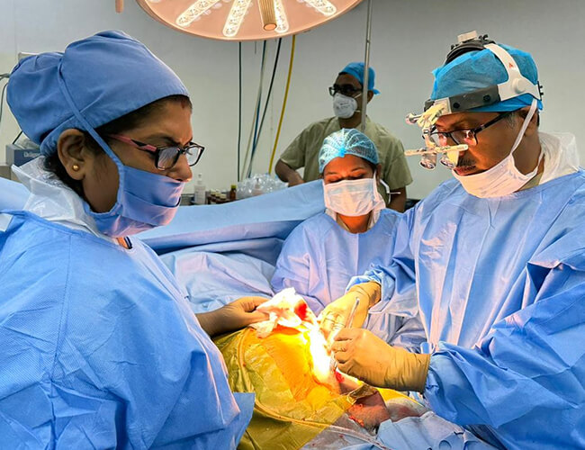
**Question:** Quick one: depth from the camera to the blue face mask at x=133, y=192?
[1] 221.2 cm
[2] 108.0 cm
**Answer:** 2

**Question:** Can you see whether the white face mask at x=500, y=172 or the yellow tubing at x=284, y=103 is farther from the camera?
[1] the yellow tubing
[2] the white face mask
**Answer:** 1

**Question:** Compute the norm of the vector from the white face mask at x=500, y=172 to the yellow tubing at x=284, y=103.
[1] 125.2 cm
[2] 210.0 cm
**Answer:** 2

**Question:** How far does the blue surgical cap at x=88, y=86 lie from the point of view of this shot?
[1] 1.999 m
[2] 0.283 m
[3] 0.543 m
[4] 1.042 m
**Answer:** 4

